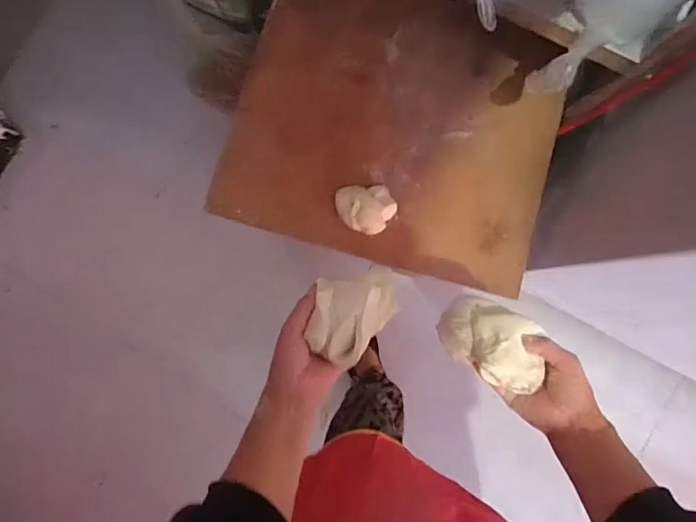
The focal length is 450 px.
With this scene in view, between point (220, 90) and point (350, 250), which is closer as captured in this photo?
point (350, 250)

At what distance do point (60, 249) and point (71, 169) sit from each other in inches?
9.86

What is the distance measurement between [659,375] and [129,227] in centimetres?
162.6

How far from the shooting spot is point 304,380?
0.470 metres

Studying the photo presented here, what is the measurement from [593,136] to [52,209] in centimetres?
145.0

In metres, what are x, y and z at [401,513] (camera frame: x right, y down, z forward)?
(0.068, 0.323, 0.579)

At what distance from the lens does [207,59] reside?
42.80 inches

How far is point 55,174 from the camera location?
4.353ft

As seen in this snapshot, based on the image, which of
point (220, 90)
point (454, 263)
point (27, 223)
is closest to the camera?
point (454, 263)

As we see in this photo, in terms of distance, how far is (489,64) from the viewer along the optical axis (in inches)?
35.37

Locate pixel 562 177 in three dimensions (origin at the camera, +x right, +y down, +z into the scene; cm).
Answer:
(50.0, -19.5, 107.7)

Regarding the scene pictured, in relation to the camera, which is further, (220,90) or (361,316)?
(220,90)

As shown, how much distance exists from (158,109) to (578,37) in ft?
4.577

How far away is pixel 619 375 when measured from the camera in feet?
3.922

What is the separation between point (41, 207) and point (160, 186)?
402 mm

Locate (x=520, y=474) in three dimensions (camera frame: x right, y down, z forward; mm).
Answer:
(412, 515, 1103)

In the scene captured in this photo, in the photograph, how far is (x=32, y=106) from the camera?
1.305m

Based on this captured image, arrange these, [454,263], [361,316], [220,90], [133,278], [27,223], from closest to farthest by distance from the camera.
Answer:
1. [361,316]
2. [454,263]
3. [220,90]
4. [27,223]
5. [133,278]

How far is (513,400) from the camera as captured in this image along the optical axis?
20.23 inches

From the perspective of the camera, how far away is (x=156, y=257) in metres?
1.606

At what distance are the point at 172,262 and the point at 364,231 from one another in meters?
1.058

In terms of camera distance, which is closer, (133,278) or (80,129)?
(80,129)

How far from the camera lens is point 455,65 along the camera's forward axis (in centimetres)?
91.0
